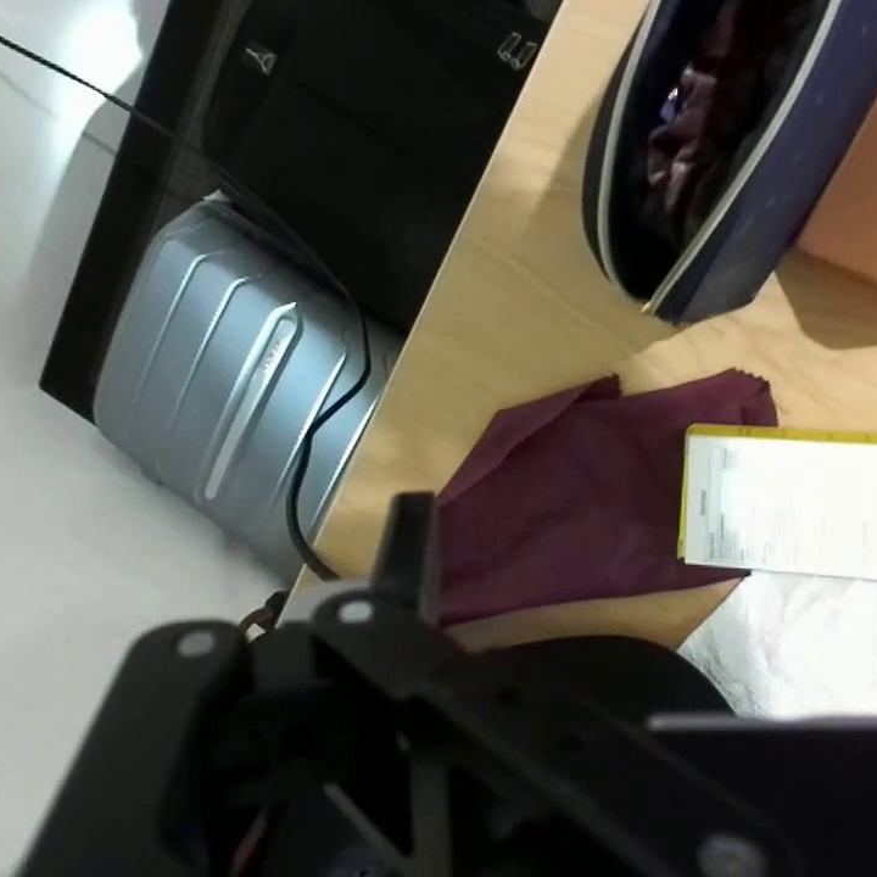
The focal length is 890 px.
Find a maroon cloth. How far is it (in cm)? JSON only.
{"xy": [557, 501], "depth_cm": 39.6}
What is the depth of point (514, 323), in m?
0.40
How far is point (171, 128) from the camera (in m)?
1.26
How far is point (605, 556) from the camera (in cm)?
39.0
